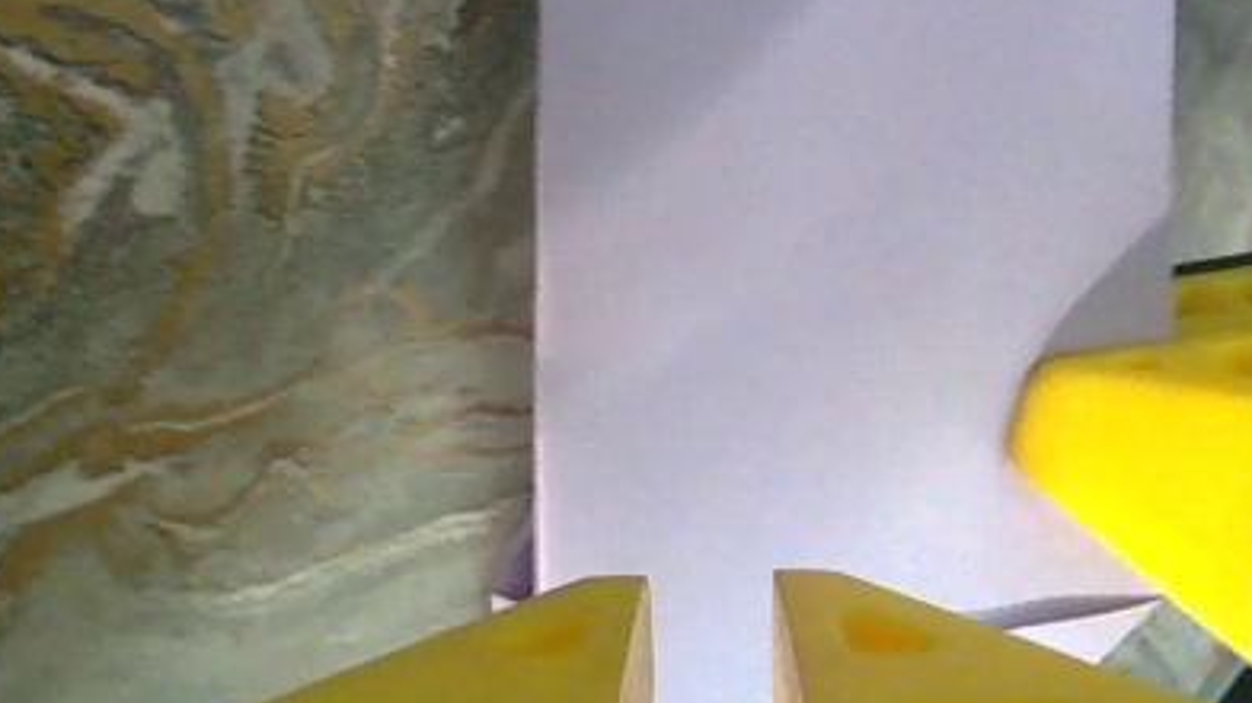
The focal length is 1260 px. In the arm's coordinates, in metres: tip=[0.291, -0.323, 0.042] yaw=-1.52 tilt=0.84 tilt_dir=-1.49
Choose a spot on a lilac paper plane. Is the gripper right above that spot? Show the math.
Lilac paper plane: pixel (851, 151)
Where the gripper would land: (462, 475)
Offset right in the image ≈ 0.047 m
Offset up in the image ≈ 0.019 m
Image right, in the arm's axes = (cos(yaw), sin(yaw)) = (cos(-1.52), sin(-1.52)) = (0.051, -0.999)
Image up, in the arm's axes = (-sin(yaw), cos(yaw)) = (0.999, 0.051)
Move = offset right × image right + offset up × image up = 0.047 × (0.051, -0.999) + 0.019 × (0.999, 0.051) = (0.021, -0.046) m
Target = tip + move = (0.291, -0.323) + (0.021, -0.046) = (0.312, -0.369) m
Distance to move = √(0.021² + (-0.046)²) = 0.051 m
Lined up (within 0.02 m)? 0.051 ≥ 0.02, so no
